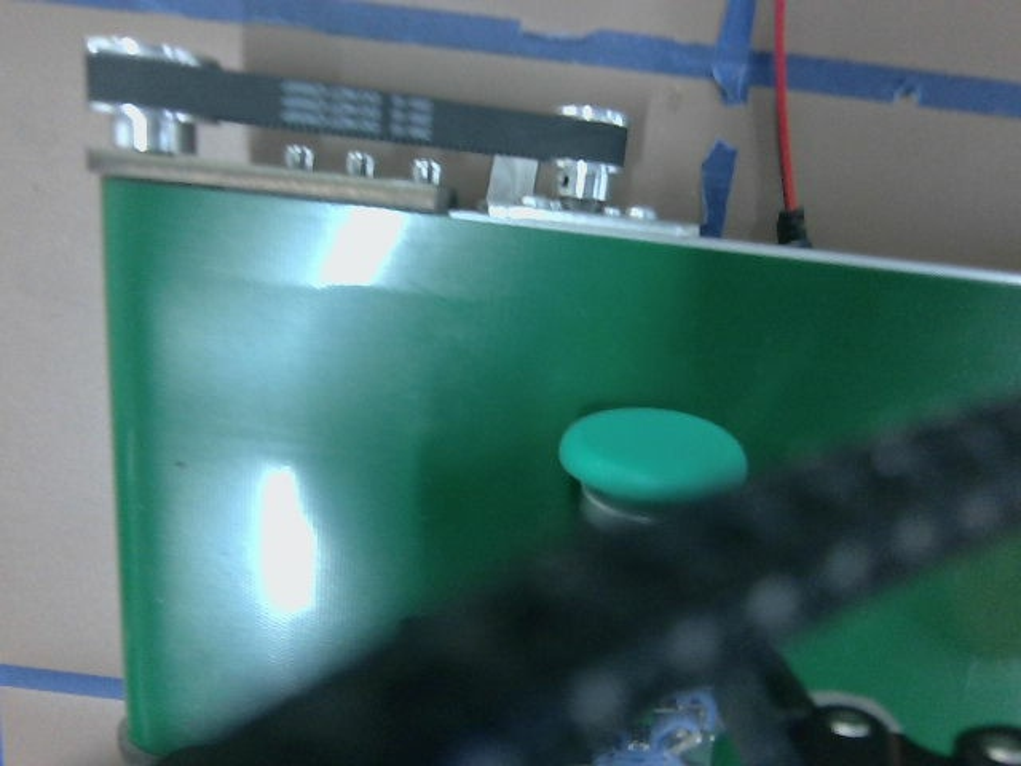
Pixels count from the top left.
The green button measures 2 cm across.
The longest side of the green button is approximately 4 cm.
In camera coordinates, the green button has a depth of 16 cm.
